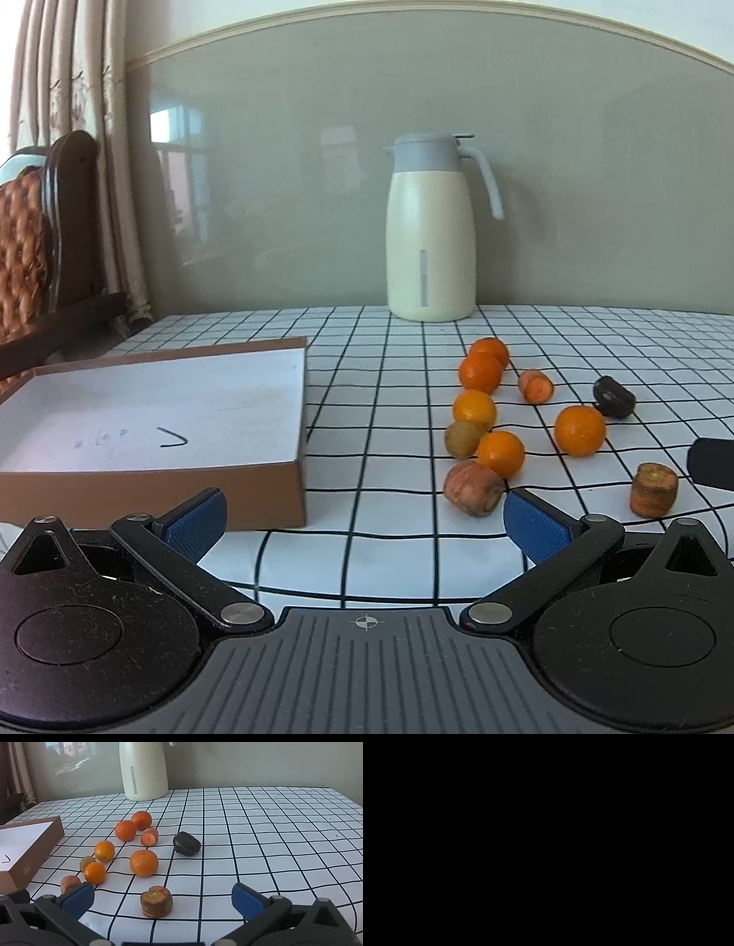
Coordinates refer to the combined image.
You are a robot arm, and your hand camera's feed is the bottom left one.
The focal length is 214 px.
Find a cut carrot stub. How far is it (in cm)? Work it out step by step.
Pixel: (157, 901)
Endpoints: (141, 905), (172, 898)
Apparent span = √((172 - 141)² + (905 - 898)²) = 32 px
True span ≈ 3.4 cm
Depth = focal length · true span / apparent span = 214 · 3.4 / 32 = 22.7 cm
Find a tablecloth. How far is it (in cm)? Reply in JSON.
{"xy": [283, 840], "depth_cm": 32.8}
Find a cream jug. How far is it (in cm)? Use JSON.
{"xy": [143, 755], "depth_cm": 55.3}
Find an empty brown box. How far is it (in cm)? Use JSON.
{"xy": [27, 866], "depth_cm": 29.4}
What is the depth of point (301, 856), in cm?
27.8
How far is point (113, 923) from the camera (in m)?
0.216
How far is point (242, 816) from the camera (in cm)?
43.7
